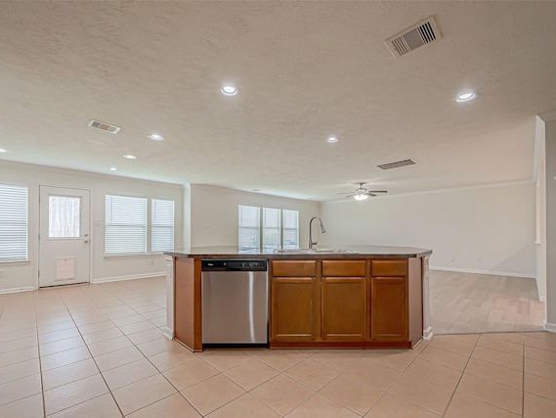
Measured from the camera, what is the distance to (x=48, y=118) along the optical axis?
3.00 m

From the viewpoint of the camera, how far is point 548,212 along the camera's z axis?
3.13 metres

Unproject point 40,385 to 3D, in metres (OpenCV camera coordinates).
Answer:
(-1.78, 1.32, 1.99)

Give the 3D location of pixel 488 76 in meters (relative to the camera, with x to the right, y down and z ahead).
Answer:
(1.71, -1.08, 2.24)

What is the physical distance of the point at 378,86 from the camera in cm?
240

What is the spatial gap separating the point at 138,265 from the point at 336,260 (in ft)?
18.6

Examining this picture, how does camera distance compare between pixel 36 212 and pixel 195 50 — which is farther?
pixel 36 212

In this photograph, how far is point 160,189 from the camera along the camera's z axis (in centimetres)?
703

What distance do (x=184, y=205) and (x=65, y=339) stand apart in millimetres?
4849

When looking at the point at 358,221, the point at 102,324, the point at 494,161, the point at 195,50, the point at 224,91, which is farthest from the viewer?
the point at 358,221

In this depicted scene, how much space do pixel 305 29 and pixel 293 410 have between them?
2.39 m

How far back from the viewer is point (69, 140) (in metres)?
3.73

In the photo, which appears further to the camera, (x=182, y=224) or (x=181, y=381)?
(x=182, y=224)

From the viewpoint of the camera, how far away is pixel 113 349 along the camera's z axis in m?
2.60

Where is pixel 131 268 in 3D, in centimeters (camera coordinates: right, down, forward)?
(-354, 144, 643)

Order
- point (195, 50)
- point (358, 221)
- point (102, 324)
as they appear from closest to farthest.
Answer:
point (195, 50) < point (102, 324) < point (358, 221)

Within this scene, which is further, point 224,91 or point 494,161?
point 494,161

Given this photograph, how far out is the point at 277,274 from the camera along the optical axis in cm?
263

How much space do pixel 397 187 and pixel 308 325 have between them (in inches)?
242

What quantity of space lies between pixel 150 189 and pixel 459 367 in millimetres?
6858

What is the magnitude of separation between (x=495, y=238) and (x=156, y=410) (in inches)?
326

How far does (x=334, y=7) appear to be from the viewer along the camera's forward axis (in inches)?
60.4

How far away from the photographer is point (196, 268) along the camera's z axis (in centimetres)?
258
